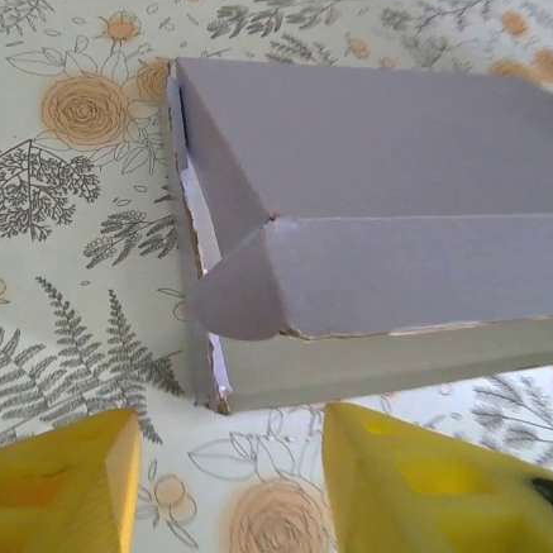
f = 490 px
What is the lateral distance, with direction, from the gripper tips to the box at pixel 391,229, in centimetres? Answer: 3.8 cm to the right
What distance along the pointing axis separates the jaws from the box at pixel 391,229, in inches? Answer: 1.5 in
